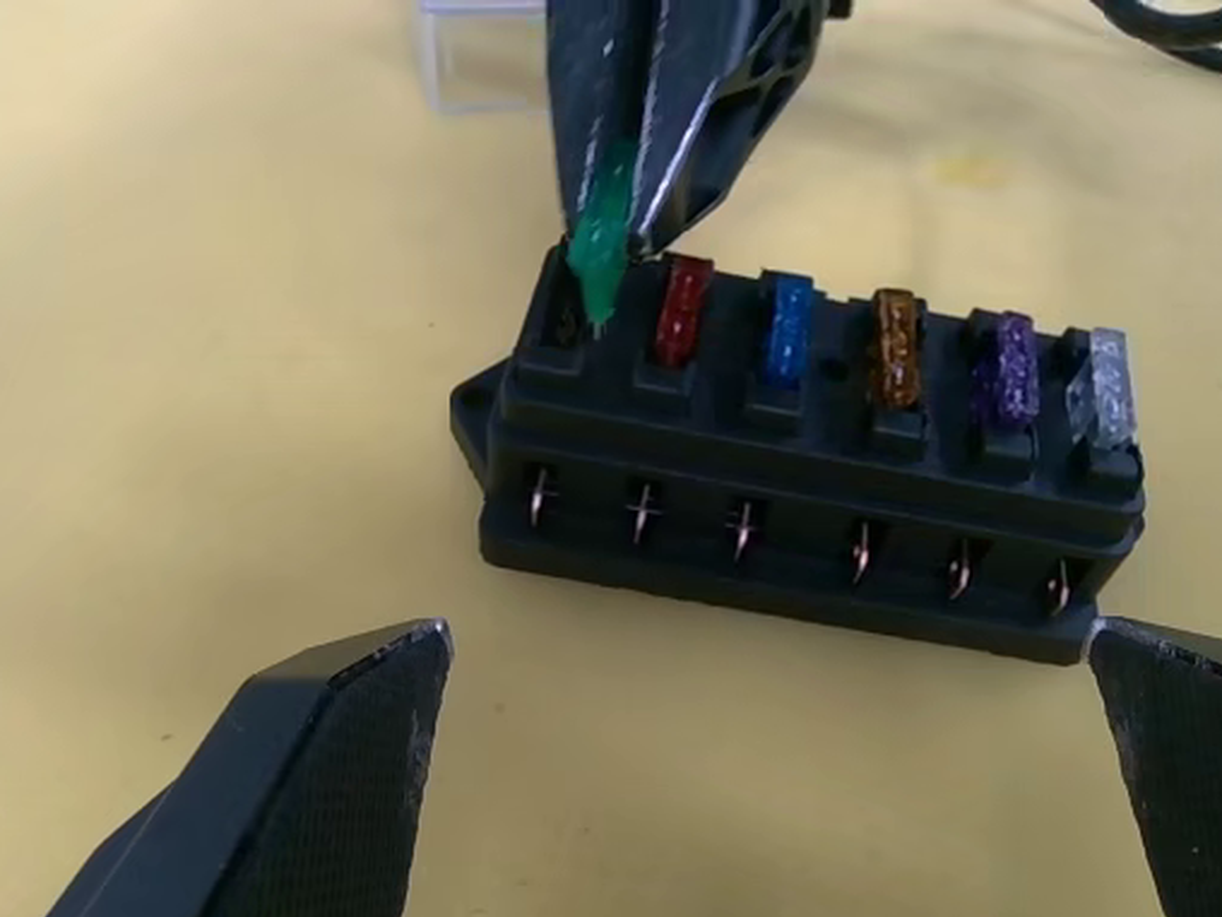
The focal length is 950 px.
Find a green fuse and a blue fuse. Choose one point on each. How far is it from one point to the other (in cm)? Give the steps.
Green fuse: at (602, 253), depth ≈ 12.2 cm
Blue fuse: at (787, 326), depth ≈ 14.0 cm
Gap in the image plane ≈ 2.6 cm
Depth gap = 14.0 − 12.2 = 1.8 cm
Straight-line distance = √(gap in the image plane² + depth gap²) = √(2.6² + 1.8²) = 3.2 cm
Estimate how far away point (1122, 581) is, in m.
0.17
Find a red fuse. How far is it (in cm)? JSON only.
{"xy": [686, 311], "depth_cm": 13.8}
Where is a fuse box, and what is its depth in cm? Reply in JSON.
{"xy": [804, 494], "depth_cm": 13.8}
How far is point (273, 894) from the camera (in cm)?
6.2
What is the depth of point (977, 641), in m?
0.15
